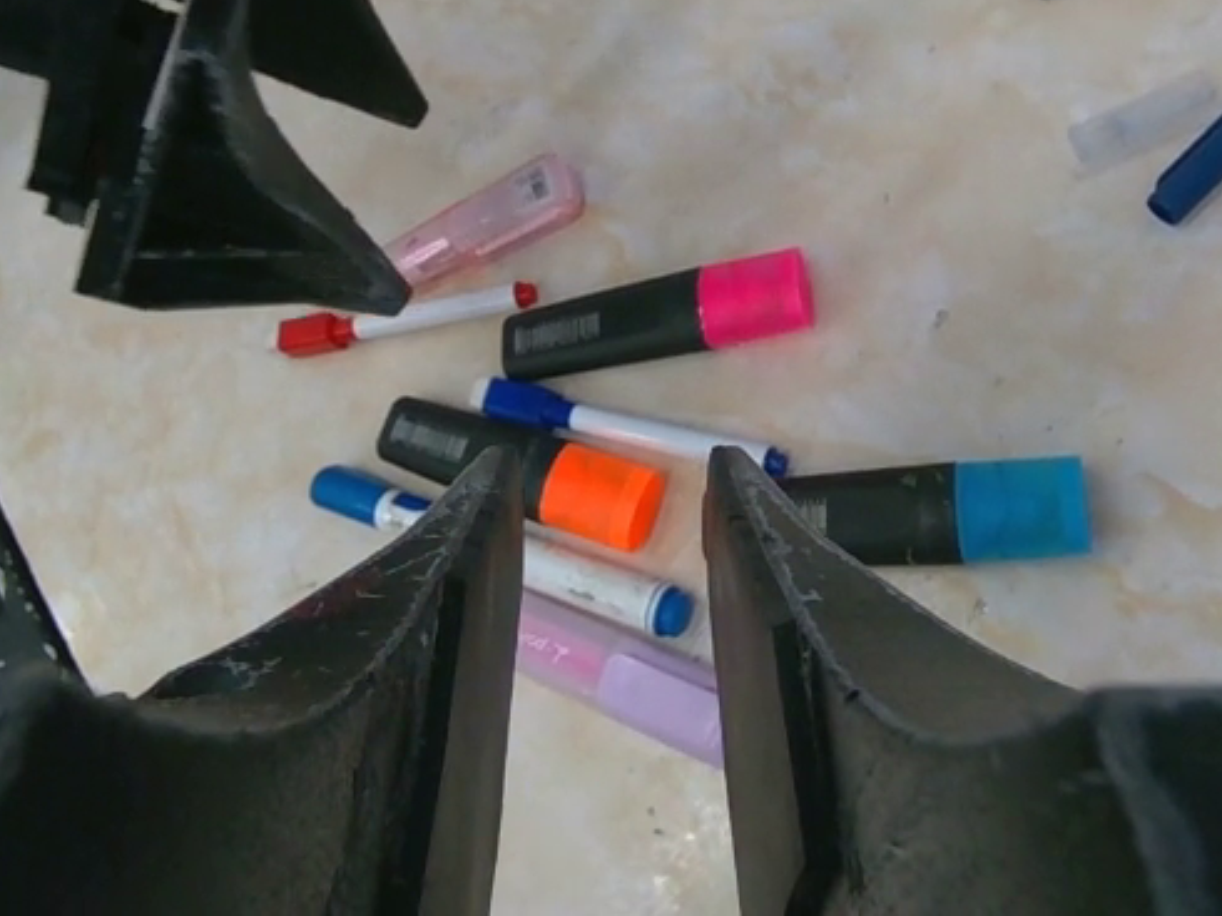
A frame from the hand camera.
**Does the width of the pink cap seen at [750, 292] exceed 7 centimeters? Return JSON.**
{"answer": false}

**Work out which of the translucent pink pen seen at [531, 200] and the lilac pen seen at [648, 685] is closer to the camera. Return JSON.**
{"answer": "lilac pen"}

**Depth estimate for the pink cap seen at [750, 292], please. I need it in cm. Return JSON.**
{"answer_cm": 32.7}

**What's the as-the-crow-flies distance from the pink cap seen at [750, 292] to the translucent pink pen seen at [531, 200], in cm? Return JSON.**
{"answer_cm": 9.4}

